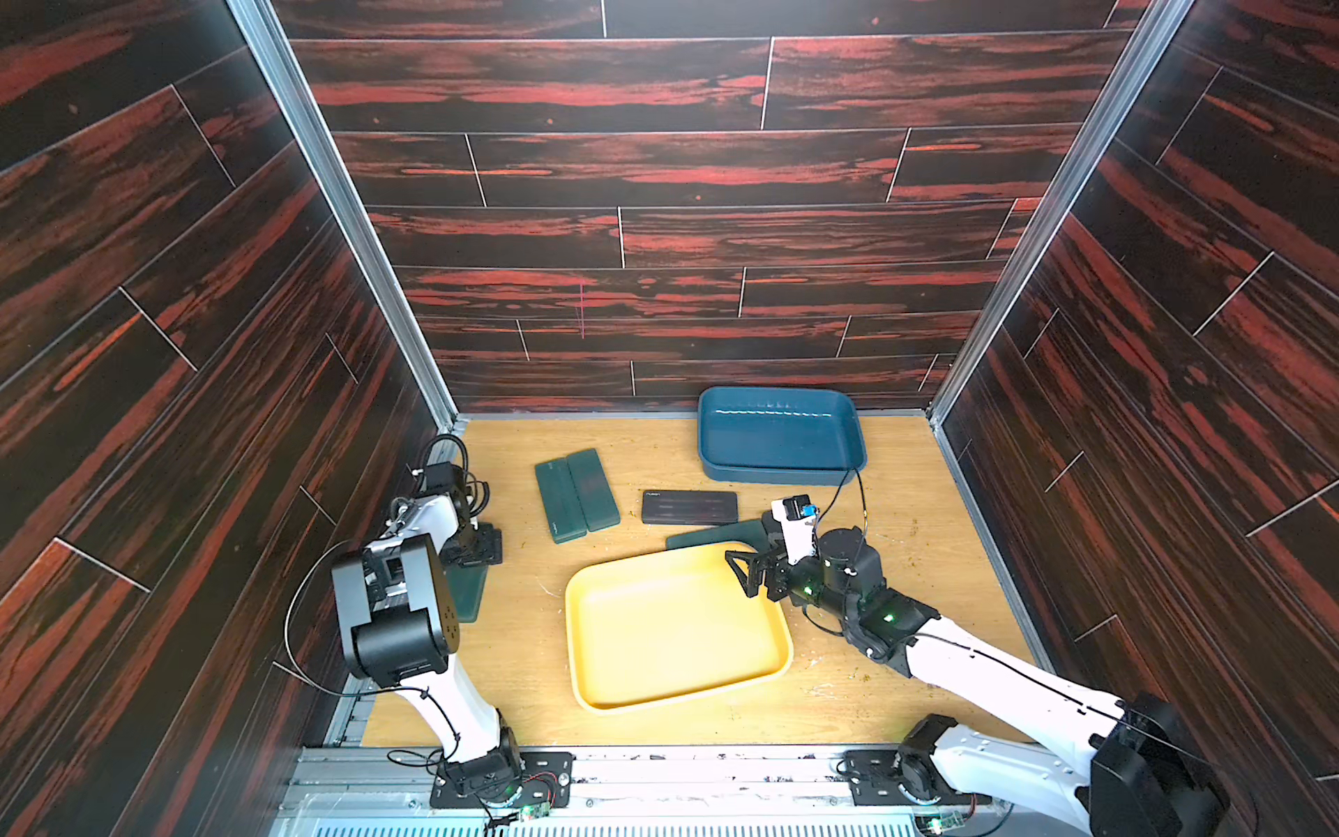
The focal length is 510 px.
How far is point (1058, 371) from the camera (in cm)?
86.8
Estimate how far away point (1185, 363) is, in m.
0.653
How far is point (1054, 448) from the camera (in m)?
0.883
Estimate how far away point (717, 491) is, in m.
1.092
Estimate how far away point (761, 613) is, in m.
0.906
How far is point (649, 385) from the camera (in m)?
1.184
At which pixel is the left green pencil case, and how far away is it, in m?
(562, 503), 1.044 m
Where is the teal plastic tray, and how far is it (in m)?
(790, 437), 1.212 m
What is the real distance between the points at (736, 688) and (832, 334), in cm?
72.2
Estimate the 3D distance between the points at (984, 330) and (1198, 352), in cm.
43.9
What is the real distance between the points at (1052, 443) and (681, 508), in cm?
67.1
